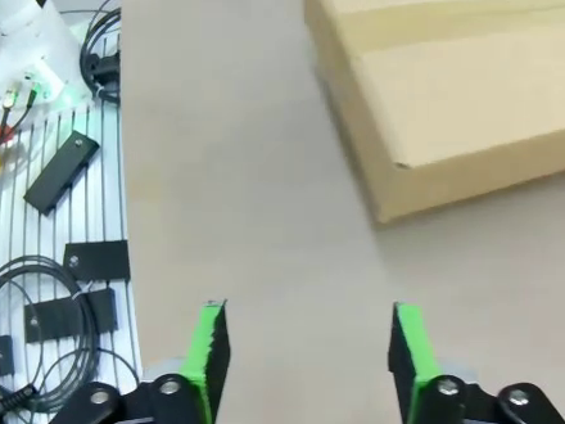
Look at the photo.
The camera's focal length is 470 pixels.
distance from camera to the box located at (x=491, y=54)?

34.8 cm

Report the point-to-point distance between the box located at (x=491, y=54) and the point at (x=357, y=1).

12.4 cm

Compute the depth of the point at (x=429, y=404) in camera coordinates.

9.3 cm

Camera distance of the point at (x=453, y=195)?

39.6 cm

For this image, determine the depth of the point at (x=387, y=88).

34.2 cm

So which is further, the point at (x=7, y=392) or the point at (x=295, y=338)?

the point at (x=7, y=392)

please estimate depth for the point at (x=357, y=1)

37.4 cm

